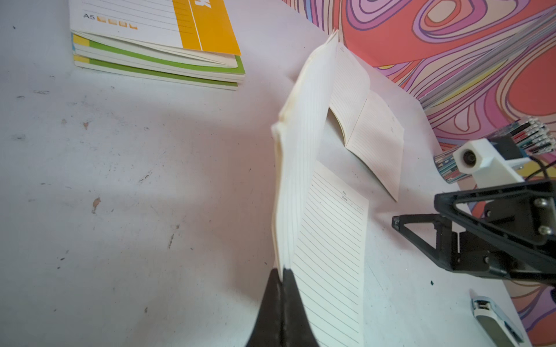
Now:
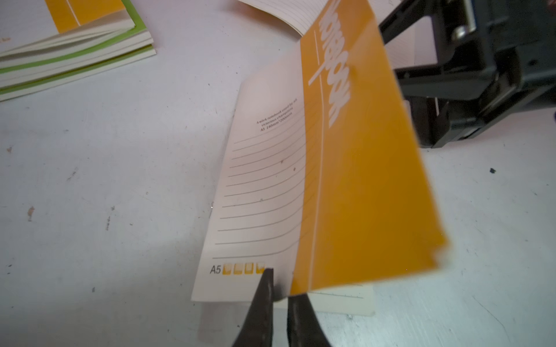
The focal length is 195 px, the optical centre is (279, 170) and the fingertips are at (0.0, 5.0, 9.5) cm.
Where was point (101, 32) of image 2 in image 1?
[210, 59]
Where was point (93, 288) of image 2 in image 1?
[147, 307]
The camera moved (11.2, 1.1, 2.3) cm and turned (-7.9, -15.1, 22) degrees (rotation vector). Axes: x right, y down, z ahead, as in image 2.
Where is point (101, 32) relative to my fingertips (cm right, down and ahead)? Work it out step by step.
Match in image 1: (210, 59)
Lens distortion: small
Without the rotation = (210, 59) rotated by (7.9, 15.1, -22) degrees = (219, 58)
Parallax in x = 219 - 101 = 118 px
Pixels from centre = 219 - 279 = -60 px
Depth = (focal length * move right - pixels from centre * move ahead) / parallax = (195 * 11.2 - (-60) * 2.3) / 118 = (2184 - (-138)) / 118 = 2322 / 118 = 19.7 cm
Right of the camera: about -18.1 cm
Down from the camera: about -13.2 cm
From the fingertips = (right, down, depth) - fingertips = (-18.1, -13.2, 19.7) - (0.0, 5.0, 9.5) = (-18.1, -18.2, 10.2) cm
Would closing now pinch that exact spot? no
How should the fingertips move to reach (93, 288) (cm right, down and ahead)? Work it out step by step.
Match in image 1: (147, 307)
Lens distortion: small
Without the rotation = (147, 307) rotated by (7.9, 15.1, -22) degrees = (262, 284)
Parallax in x = 262 - 93 = 169 px
Pixels from centre = 262 - 279 = -17 px
Depth = (focal length * move right - pixels from centre * move ahead) / parallax = (195 * 11.2 - (-17) * 2.3) / 169 = (2184 - (-39.1)) / 169 = 2223.1 / 169 = 13.2 cm
Right of the camera: about -12.6 cm
Down from the camera: about 7.5 cm
From the fingertips = (right, down, depth) - fingertips = (-12.6, 7.5, 13.2) - (0.0, 5.0, 9.5) = (-12.6, 2.5, 3.7) cm
Would closing now pinch that exact spot? no
